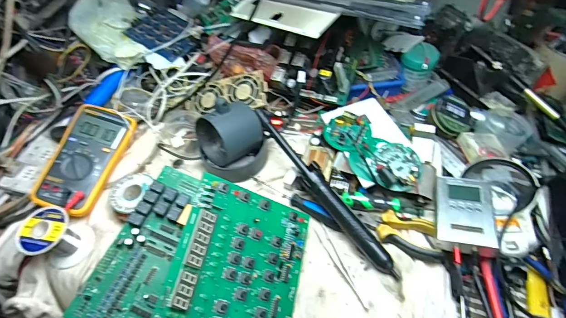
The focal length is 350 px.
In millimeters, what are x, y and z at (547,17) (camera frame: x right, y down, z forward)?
(441, -235, 579)

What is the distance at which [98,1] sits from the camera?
664mm

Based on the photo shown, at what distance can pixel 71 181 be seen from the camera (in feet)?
1.68

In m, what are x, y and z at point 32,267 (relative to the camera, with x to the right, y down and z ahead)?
(-0.341, 0.149, 0.472)

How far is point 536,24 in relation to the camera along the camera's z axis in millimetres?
596

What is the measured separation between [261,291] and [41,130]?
1.614 ft

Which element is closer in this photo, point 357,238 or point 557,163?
point 357,238

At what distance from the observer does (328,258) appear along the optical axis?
1.517 ft

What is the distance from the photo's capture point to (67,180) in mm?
510

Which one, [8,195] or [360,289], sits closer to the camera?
[360,289]

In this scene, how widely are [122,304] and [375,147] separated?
395 mm

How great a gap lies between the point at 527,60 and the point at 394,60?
0.684 feet

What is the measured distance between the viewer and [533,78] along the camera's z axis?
1.885 ft

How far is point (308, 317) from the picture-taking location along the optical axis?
426 mm

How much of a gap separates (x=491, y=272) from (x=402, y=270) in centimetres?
10.7

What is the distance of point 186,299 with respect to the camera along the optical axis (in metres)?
0.36

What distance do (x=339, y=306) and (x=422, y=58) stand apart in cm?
42.6

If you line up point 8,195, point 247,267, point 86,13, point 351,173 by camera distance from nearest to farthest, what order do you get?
point 247,267
point 351,173
point 8,195
point 86,13

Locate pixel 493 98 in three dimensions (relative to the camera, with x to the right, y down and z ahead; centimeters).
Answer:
(37.4, -10.7, 61.7)

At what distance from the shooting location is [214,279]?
387mm

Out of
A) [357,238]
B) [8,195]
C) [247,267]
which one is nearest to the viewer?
[247,267]

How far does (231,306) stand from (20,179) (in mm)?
431

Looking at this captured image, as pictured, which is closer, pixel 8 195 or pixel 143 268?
pixel 143 268
